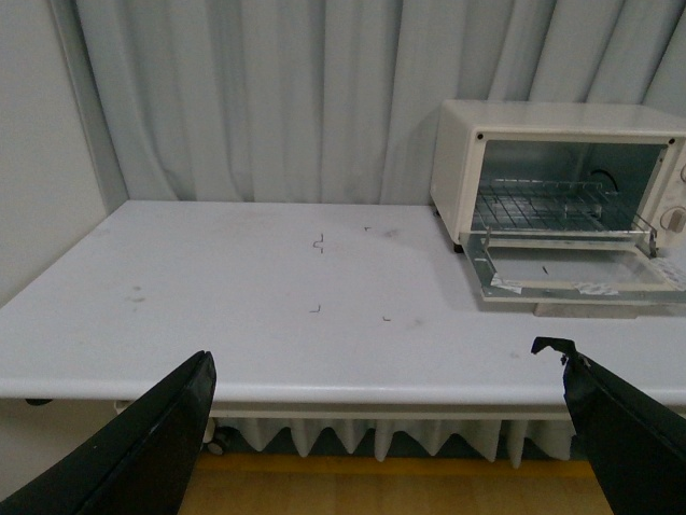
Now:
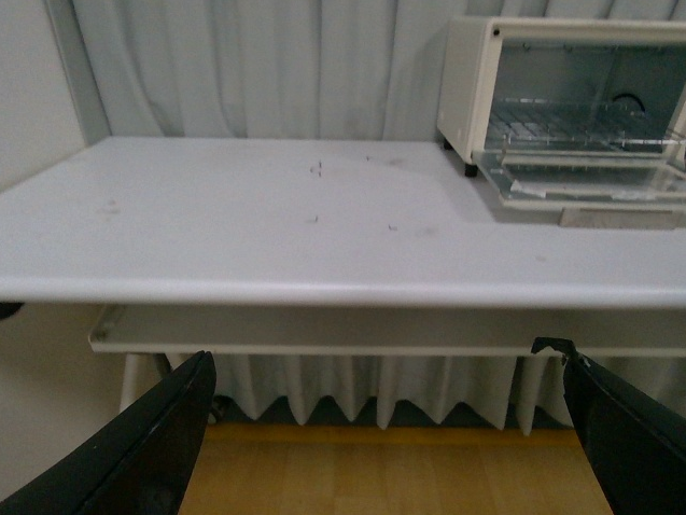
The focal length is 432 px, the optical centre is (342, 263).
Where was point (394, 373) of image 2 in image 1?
hidden
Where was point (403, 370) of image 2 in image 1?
hidden
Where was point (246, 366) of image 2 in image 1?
hidden
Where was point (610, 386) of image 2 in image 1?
on the gripper
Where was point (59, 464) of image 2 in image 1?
on the gripper
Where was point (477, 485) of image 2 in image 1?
out of view
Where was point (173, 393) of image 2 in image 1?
on the gripper
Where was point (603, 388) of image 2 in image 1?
on the gripper
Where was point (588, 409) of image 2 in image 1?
on the gripper
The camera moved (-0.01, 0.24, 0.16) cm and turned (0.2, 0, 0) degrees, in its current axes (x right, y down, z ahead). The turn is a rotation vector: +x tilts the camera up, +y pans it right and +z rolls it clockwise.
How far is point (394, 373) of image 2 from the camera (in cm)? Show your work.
Same point in image 1: hidden, so can't triangulate
Estimated depth ≈ 92.2 cm
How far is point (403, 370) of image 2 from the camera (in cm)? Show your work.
Same point in image 1: hidden, so can't triangulate
Estimated depth ≈ 94.3 cm
